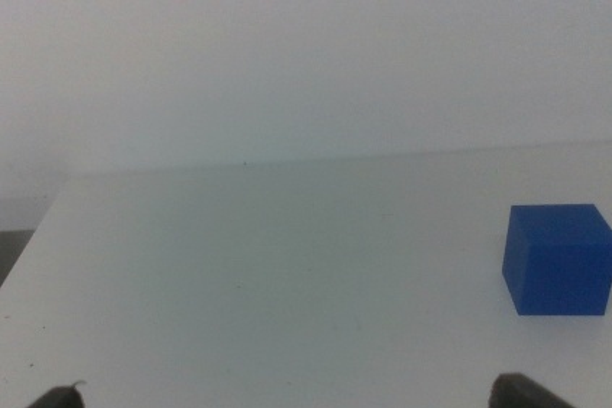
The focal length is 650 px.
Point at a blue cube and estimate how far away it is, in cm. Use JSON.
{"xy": [563, 243], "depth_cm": 38.2}
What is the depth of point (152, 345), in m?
0.416
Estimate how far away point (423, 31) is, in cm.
57.2
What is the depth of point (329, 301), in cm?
43.9
